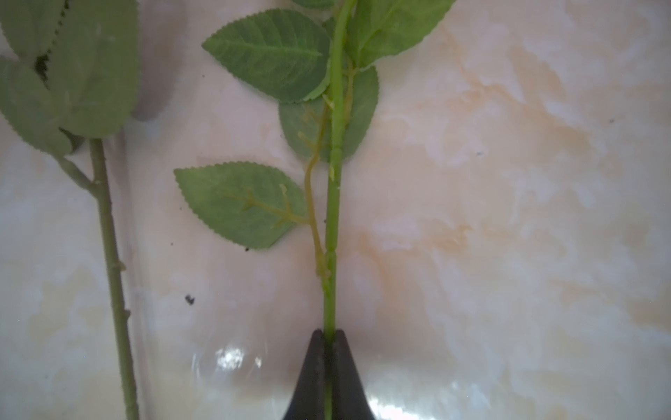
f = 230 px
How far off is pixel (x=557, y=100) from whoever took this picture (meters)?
~0.098 m.
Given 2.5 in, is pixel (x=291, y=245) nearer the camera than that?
No.
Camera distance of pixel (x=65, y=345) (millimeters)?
~100 mm.
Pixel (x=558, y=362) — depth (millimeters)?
~97 mm.
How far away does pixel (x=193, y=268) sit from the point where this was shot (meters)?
~0.099 m.
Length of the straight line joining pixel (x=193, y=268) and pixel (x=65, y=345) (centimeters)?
~6.4 cm.
